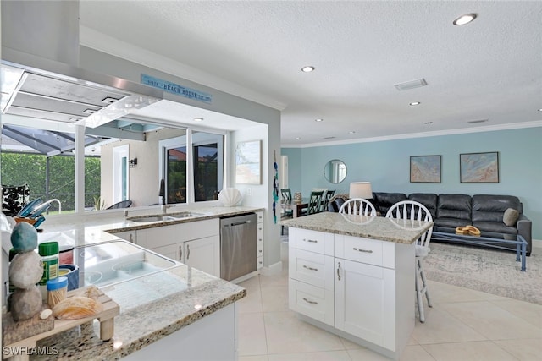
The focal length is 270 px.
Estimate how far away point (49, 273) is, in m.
0.765
